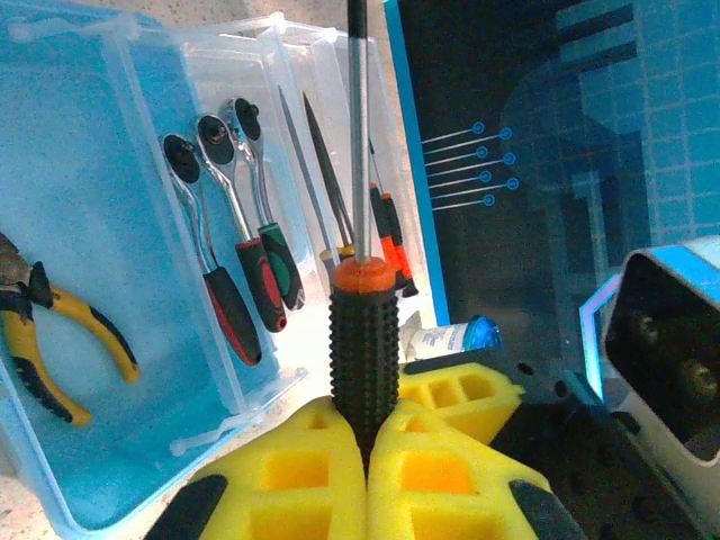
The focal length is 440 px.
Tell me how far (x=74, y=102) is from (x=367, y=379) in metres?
0.309

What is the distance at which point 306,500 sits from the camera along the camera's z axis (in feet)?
0.190

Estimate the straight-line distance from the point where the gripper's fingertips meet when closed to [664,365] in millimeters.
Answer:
85

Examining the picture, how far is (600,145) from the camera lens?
1.907 ft

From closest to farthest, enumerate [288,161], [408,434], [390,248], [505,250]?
[408,434], [288,161], [390,248], [505,250]

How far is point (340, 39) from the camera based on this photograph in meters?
0.326

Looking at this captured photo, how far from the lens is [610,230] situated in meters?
0.595

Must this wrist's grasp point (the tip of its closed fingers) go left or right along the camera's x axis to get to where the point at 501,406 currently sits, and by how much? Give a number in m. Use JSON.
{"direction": "right", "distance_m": 0.044}

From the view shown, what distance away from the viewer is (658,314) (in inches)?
4.55

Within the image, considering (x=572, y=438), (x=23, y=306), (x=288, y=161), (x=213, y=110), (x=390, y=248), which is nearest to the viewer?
(x=572, y=438)

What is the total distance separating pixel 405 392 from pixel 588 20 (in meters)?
0.619

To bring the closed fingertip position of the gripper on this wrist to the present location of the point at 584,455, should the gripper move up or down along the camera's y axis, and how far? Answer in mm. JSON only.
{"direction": "down", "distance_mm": 24}

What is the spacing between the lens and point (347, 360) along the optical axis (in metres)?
0.082

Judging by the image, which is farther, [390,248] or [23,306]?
[390,248]

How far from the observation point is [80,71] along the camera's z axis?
289 mm

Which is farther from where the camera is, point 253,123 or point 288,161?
point 288,161

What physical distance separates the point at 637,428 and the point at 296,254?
0.236m

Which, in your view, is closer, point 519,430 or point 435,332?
point 519,430

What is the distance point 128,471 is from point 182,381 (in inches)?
3.21

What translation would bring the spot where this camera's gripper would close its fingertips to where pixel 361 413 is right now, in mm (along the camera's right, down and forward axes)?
(-1, -8, -12)

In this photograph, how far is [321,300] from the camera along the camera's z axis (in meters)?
0.333

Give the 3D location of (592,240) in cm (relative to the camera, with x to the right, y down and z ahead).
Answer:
(32.5, -4.1, 61.0)

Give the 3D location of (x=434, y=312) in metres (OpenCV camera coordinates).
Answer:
(0.127, 0.072, 0.743)

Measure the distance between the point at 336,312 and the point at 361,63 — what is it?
0.043 meters

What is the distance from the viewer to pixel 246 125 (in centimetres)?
29.1

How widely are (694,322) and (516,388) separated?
56 mm

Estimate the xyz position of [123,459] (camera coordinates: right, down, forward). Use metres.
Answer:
(-0.151, 0.121, 0.277)
